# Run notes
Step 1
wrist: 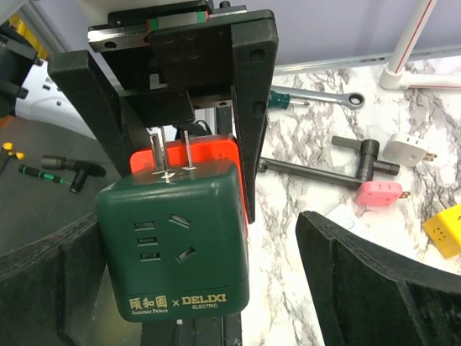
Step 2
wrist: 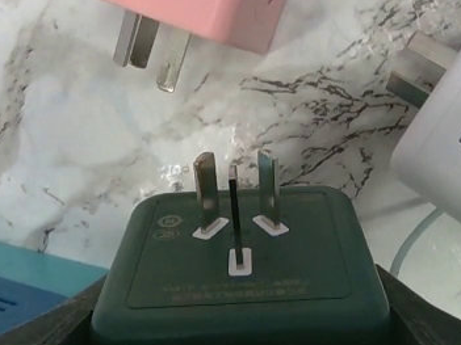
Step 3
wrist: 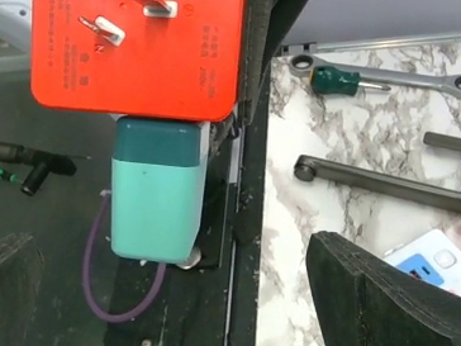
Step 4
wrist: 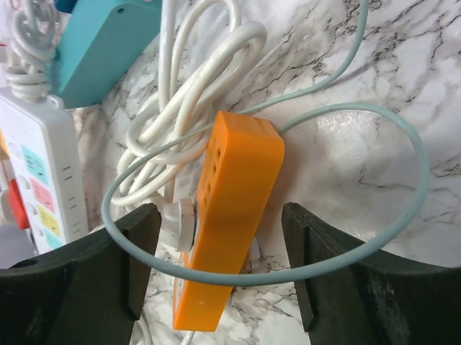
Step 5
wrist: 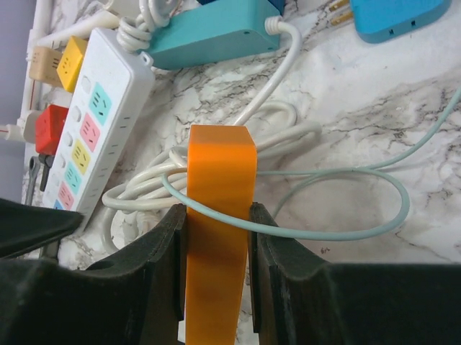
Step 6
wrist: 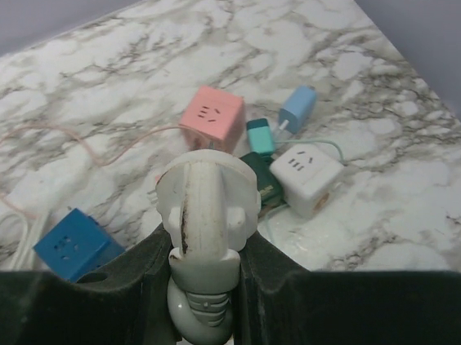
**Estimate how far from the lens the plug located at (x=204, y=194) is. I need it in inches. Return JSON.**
{"value_in": 3.8}

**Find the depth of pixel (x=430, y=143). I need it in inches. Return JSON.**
{"value_in": 15.6}

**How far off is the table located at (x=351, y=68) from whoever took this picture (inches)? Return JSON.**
{"value_in": 17.7}

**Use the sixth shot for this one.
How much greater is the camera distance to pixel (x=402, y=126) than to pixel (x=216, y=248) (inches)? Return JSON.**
{"value_in": 12.4}

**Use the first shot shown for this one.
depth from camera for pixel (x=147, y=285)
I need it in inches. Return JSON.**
{"value_in": 4.9}

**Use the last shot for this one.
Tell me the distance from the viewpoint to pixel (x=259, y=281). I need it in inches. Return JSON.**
{"value_in": 2.7}

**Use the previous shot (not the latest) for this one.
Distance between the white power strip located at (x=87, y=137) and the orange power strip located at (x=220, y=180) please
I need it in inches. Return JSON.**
{"value_in": 10.3}

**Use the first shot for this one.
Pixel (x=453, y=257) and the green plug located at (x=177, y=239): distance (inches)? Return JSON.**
{"value_in": 20.5}

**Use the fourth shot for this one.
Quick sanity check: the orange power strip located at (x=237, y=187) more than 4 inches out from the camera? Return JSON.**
{"value": true}

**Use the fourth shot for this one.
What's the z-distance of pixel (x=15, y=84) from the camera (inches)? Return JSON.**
{"value_in": 9.4}

